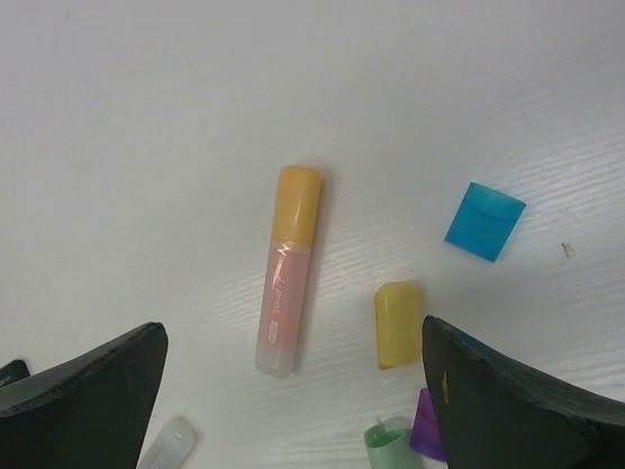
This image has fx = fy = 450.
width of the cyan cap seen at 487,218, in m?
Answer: 0.025 metres
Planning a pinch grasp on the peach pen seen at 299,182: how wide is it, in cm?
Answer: 2.3 centimetres
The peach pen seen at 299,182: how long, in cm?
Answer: 11.6 centimetres
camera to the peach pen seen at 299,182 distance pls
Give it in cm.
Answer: 23.3 centimetres
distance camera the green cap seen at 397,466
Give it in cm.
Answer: 21.8 centimetres
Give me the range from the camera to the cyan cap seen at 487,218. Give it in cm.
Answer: 20.2 centimetres
